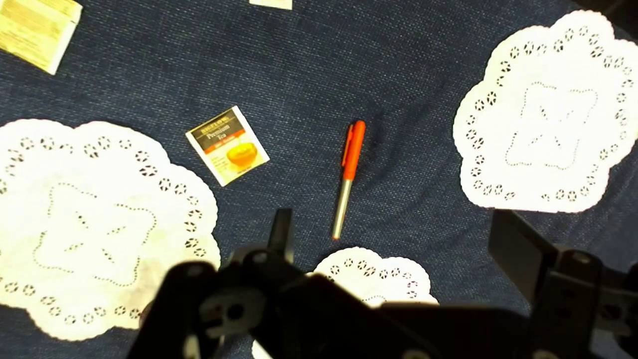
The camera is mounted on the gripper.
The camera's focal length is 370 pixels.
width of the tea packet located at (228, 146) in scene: 2in.
